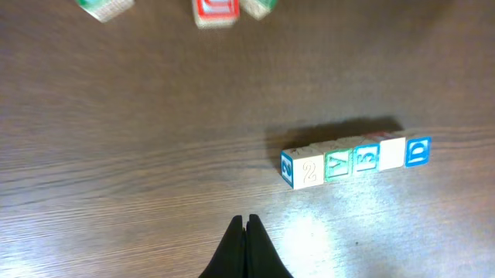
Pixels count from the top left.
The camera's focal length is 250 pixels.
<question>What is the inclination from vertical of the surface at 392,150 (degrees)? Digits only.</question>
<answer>90</answer>
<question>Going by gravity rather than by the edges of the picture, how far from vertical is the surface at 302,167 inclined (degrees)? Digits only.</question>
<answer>89</answer>
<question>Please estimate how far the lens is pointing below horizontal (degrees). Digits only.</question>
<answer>71</answer>
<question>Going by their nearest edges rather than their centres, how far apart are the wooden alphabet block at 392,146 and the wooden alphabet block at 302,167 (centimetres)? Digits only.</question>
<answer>6</answer>
